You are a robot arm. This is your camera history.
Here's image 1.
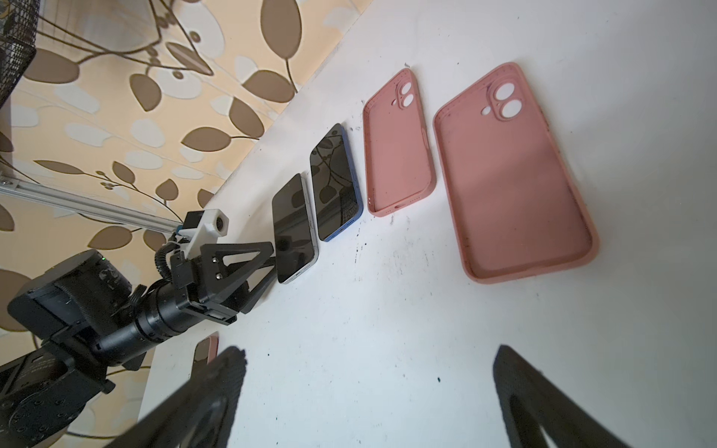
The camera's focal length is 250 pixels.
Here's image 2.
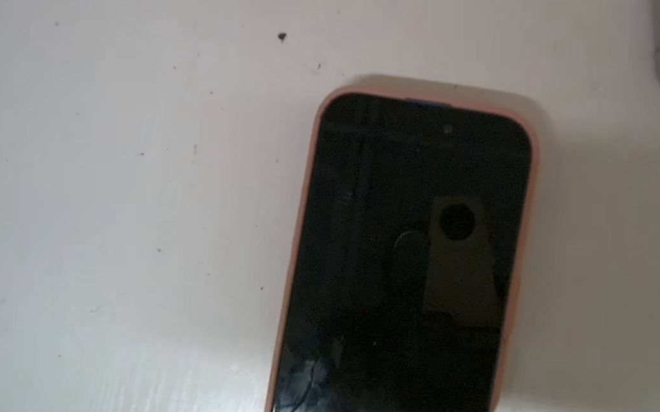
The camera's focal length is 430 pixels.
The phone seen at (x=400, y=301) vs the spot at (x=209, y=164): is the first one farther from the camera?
no
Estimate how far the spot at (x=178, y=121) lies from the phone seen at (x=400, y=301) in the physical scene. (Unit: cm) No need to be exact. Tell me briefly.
About 10 centimetres.
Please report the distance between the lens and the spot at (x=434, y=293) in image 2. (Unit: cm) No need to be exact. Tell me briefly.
Somewhere near 13 centimetres.
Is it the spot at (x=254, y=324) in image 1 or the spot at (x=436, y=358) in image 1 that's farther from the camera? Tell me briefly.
the spot at (x=254, y=324) in image 1
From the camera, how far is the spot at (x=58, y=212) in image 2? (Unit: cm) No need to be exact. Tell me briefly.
18 centimetres.
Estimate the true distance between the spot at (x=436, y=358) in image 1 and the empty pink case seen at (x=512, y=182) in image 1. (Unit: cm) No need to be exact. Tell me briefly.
Roughly 13 centimetres in a straight line.
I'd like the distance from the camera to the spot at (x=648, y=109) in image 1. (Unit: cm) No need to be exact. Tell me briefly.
Roughly 14 centimetres.
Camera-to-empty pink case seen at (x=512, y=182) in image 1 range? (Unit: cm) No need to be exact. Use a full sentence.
The camera is 17 centimetres from the empty pink case seen at (x=512, y=182) in image 1.
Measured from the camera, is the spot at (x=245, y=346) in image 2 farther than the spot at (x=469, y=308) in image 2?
yes
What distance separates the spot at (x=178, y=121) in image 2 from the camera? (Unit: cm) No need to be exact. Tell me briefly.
It's about 17 centimetres away.
